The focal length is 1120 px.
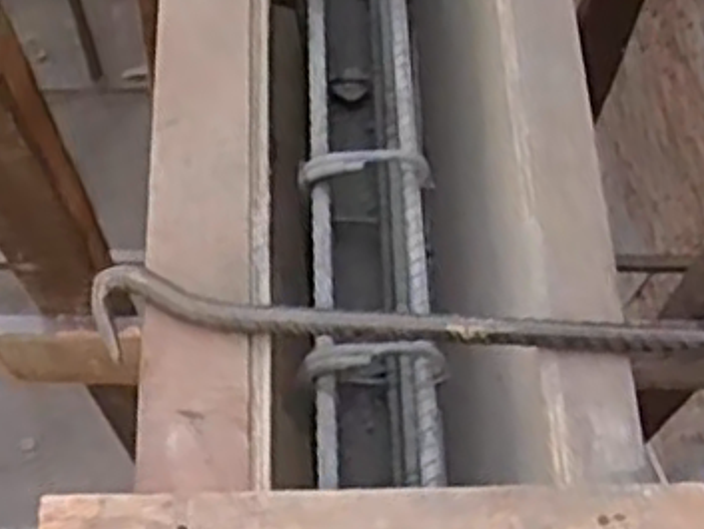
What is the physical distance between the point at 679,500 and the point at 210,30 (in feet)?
1.302

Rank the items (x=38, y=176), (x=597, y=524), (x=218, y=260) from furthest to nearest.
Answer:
(x=38, y=176)
(x=218, y=260)
(x=597, y=524)

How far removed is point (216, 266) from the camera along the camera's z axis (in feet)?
2.157

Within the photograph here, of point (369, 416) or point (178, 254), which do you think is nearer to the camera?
point (178, 254)

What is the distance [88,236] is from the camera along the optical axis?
0.959 meters

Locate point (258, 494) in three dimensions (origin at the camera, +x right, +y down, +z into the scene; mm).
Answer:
(-48, 118, 585)

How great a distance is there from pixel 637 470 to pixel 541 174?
18.3 centimetres

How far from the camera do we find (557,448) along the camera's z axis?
61.8 centimetres

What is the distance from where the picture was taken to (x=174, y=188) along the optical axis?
26.68 inches

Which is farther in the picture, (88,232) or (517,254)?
(88,232)

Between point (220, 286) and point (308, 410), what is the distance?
0.092 metres

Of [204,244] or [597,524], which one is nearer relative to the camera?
[597,524]

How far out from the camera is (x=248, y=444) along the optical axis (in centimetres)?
61.6

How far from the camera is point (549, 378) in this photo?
63.3cm

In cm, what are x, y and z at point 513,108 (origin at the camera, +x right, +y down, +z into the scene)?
(10.2, -9.8, 70.5)

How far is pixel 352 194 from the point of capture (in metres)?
1.080

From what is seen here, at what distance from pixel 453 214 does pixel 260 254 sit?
29.8cm

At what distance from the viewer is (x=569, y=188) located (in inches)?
26.79

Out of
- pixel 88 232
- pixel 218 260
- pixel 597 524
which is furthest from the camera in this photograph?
pixel 88 232

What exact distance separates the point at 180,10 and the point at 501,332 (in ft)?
0.978

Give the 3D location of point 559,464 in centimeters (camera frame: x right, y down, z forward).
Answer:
(11.1, 10.7, 61.3)

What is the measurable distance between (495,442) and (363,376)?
24.6cm

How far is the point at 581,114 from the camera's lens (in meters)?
0.696
